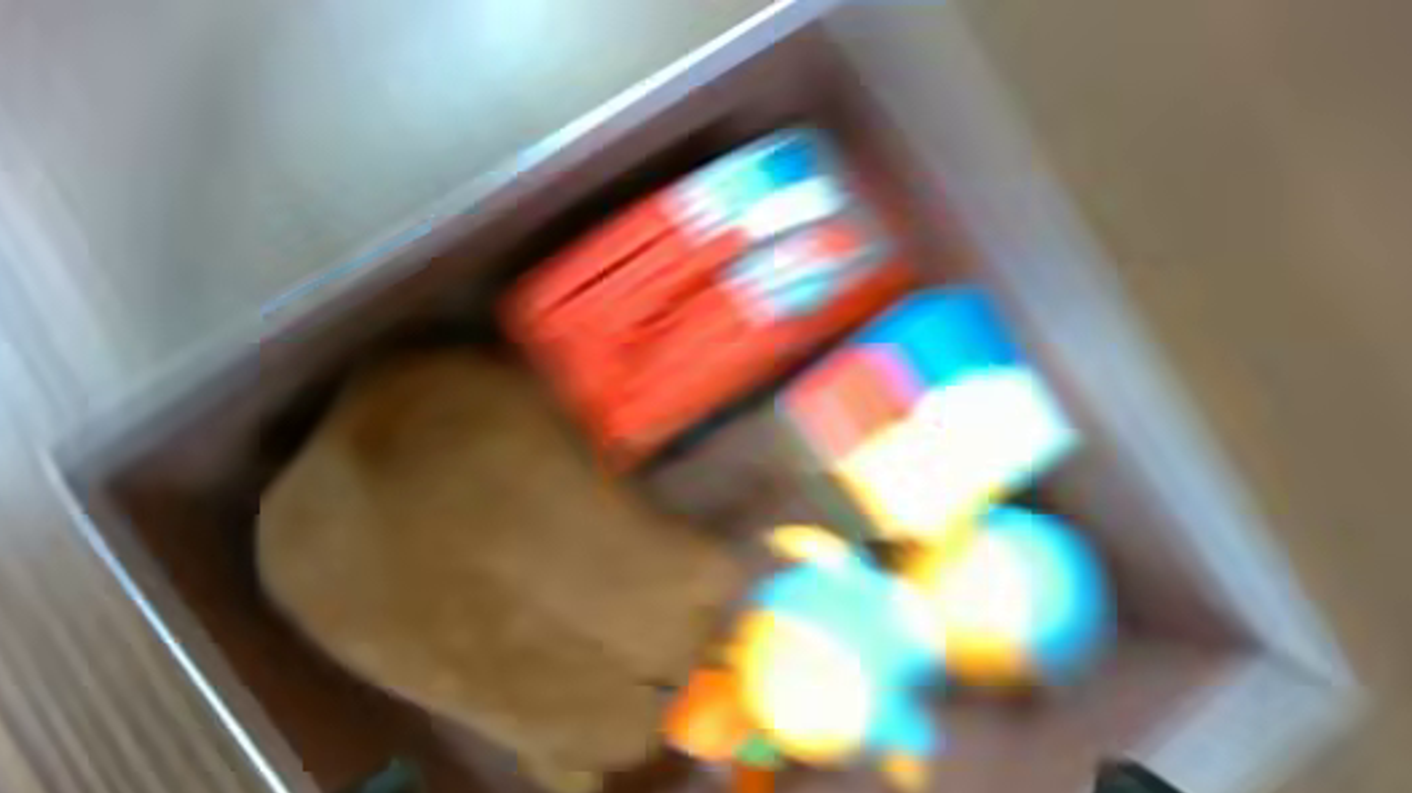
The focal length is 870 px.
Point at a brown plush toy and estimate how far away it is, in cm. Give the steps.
Location: (464, 580)
Endpoints: (318, 429), (655, 687)
Apparent span = √((655 − 318)² + (687 − 429)²) = 424 px
Physical span ≈ 8.7 cm
Depth = focal length × physical span ÷ apparent span = 870 × 8.7 ÷ 424 = 17.9 cm
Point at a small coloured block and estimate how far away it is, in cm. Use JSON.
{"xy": [949, 427], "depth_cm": 21.6}
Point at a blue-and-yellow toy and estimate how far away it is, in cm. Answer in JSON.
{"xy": [923, 630], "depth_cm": 22.7}
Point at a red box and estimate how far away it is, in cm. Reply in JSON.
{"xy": [695, 282], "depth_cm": 19.0}
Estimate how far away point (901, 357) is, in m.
0.21
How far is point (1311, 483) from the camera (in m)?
0.29
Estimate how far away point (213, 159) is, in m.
0.24
